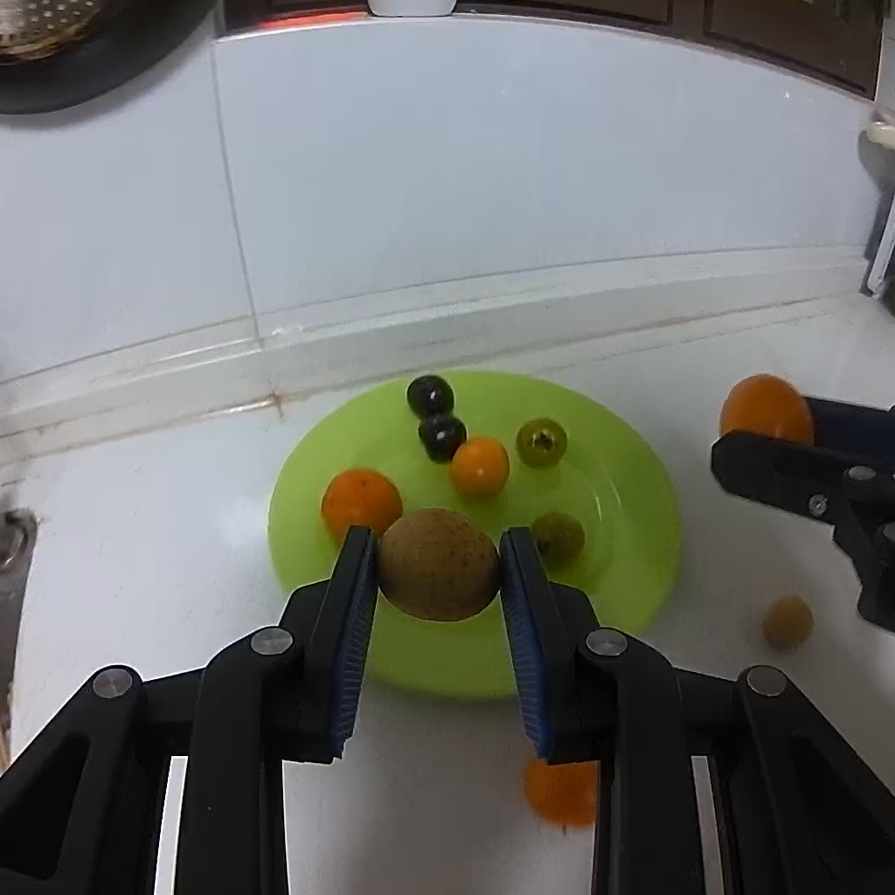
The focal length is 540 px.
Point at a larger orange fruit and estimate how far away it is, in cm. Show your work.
Pixel: (360, 500)
Edge pixels: (320, 509), (401, 496)
Size in the image = √((401 − 320)² + (509 − 496)²) = 82 px
Actual size ≈ 4.0 cm
Depth = focal length × actual size ÷ size in the image = 540 × 4.0 ÷ 82 = 26.3 cm
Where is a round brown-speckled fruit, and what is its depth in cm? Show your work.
Pixel: (437, 574)
Edge pixels: (378, 565), (498, 565)
Size in the image = 498 − 378 = 120 px
Actual size ≈ 2.5 cm
Depth = focal length × actual size ÷ size in the image = 540 × 2.5 ÷ 120 = 11.2 cm
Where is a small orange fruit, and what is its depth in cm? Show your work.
Pixel: (479, 467)
Edge pixels: (479, 437), (479, 500)
Size in the image = 500 − 437 = 63 px
Actual size ≈ 3.3 cm
Depth = focal length × actual size ÷ size in the image = 540 × 3.3 ÷ 63 = 28.3 cm
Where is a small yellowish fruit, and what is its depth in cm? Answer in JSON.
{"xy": [787, 620], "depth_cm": 20.3}
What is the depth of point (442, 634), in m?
0.223
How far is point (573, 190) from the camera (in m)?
0.355
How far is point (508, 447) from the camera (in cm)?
32.2
